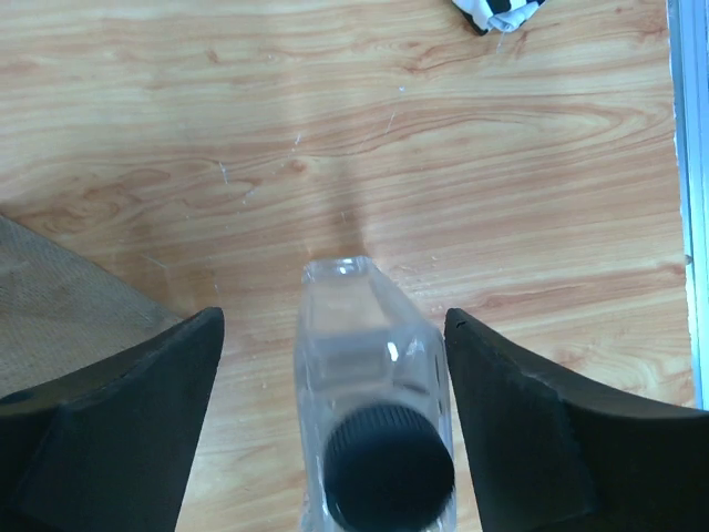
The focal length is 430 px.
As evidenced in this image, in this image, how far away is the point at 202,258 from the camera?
10.89 inches

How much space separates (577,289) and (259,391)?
232mm

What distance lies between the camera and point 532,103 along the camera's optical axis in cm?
28.5

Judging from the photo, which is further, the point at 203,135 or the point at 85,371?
the point at 203,135

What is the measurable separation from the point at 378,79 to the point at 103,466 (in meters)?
0.257

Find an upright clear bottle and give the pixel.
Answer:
(371,355)

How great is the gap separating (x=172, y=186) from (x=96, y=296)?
79 mm

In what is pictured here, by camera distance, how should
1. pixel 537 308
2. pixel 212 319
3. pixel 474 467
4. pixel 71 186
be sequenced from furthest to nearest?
1. pixel 537 308
2. pixel 71 186
3. pixel 212 319
4. pixel 474 467

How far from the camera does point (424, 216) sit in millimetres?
287

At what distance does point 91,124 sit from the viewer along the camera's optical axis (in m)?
0.261

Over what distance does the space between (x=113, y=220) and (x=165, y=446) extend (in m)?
0.208

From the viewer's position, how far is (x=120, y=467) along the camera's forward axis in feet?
0.275

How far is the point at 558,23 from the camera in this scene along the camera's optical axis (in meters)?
0.280

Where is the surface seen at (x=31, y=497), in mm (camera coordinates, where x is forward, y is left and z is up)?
(63, 47, -34)

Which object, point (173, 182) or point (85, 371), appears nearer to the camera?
point (85, 371)

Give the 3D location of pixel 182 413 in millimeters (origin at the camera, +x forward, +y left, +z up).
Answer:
(115, 45, -40)

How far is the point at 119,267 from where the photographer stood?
10.72 inches

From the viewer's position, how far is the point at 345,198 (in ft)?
0.921

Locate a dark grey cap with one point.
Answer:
[388, 471]
